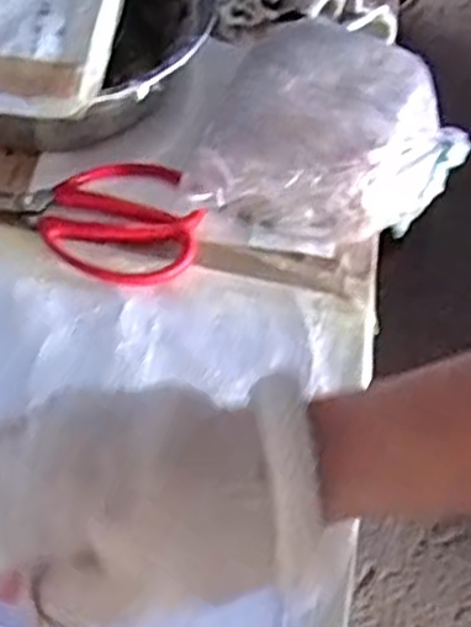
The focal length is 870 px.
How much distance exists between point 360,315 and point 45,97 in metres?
0.216

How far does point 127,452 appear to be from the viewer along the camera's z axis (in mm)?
272

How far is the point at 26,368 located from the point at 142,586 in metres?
0.226

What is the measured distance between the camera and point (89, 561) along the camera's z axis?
27.1cm

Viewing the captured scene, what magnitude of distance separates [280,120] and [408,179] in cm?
8.3

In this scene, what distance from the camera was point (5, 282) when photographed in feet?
1.625

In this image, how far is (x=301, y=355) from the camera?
48.8 cm

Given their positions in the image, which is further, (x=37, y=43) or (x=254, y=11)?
(x=254, y=11)

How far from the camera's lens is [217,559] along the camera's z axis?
10.55 inches

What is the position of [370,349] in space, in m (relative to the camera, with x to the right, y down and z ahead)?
(0.075, 0.019, 0.492)

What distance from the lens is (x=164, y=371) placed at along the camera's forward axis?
0.476 m

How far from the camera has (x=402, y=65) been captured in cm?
55.4

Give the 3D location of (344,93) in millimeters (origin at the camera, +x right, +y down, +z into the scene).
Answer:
(66, -134, 525)

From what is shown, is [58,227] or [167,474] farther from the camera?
[58,227]

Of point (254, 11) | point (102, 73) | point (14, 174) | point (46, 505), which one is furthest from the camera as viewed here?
point (254, 11)

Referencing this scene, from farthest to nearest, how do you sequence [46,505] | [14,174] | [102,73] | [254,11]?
[254,11], [14,174], [102,73], [46,505]

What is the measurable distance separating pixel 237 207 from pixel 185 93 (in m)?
0.138

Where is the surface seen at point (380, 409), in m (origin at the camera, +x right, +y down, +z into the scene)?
(0.046, 0.031, 0.286)

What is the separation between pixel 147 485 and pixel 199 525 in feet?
0.064

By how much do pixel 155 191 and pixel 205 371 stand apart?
124 millimetres

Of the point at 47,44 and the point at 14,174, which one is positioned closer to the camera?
the point at 47,44

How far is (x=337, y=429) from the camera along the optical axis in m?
0.278

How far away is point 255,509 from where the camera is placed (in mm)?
269
